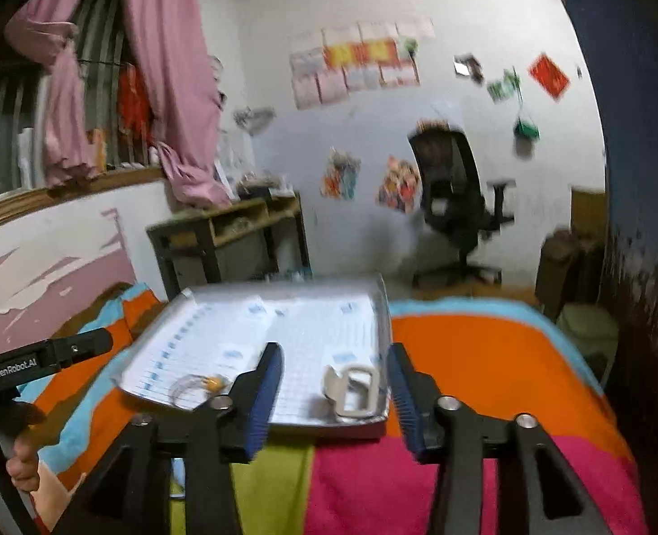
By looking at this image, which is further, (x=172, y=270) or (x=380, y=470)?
(x=172, y=270)

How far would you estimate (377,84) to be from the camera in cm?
170.7

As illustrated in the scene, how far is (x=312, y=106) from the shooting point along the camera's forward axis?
6.172 ft

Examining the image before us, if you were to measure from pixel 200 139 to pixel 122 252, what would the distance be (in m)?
0.768

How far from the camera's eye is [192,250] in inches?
43.37

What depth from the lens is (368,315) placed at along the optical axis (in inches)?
14.51

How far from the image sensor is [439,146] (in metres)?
1.305

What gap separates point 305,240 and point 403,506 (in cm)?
208.9

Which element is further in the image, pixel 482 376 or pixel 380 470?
pixel 482 376

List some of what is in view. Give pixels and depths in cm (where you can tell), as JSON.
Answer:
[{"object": "bead bracelet", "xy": [203, 385]}, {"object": "tray", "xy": [385, 317], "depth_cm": 32.6}]

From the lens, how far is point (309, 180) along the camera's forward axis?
2084mm

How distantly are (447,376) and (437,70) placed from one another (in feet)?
7.049

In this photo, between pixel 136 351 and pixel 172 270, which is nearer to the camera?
pixel 136 351

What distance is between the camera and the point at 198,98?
4.161 feet

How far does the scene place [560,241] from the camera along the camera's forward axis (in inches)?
36.30

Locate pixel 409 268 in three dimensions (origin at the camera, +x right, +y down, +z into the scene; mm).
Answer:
(628, 2, 2095)

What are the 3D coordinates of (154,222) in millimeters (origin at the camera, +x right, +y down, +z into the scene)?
(-869, -234, 1168)
